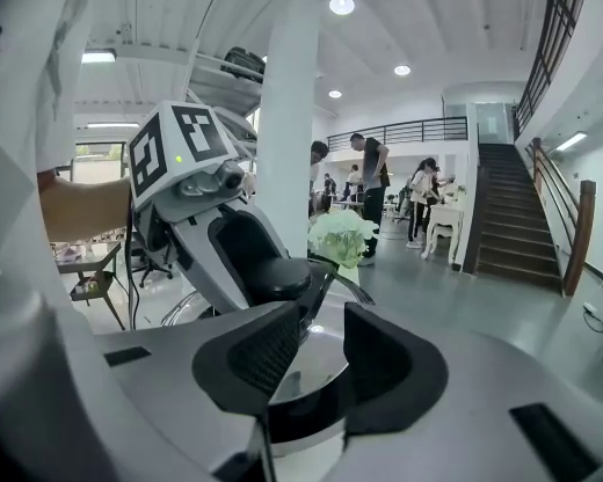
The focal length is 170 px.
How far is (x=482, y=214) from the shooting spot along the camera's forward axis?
1369 mm

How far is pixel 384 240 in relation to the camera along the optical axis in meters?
3.117

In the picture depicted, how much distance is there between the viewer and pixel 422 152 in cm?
458.2

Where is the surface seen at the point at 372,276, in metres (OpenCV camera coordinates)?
(0.807, 0.420, 1.910)

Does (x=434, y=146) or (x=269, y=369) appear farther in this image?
(x=434, y=146)

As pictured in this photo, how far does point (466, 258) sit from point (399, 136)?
560.7 centimetres

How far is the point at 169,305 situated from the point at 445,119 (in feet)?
26.167

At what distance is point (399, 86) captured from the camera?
14.267 feet

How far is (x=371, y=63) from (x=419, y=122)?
264.9cm

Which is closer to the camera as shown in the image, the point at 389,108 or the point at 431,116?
the point at 431,116

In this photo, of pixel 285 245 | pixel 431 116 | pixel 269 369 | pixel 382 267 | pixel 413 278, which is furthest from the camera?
pixel 431 116

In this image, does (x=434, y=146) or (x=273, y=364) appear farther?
(x=434, y=146)

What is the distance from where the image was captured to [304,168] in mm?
957

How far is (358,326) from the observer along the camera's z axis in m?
0.086

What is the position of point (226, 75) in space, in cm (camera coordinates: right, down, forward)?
(-49.1, -97.7, 76.3)

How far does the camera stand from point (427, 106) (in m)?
4.113

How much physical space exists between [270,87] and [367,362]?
1182 millimetres

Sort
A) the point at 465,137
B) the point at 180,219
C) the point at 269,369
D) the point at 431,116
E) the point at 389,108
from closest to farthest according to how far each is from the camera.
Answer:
the point at 269,369 → the point at 180,219 → the point at 465,137 → the point at 431,116 → the point at 389,108

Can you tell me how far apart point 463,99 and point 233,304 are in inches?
307.34

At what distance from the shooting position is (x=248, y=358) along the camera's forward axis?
0.075 metres

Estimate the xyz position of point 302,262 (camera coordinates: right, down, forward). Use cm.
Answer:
(0.0, 2.2, 17.8)

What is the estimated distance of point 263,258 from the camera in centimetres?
19.0

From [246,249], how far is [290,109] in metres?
0.959
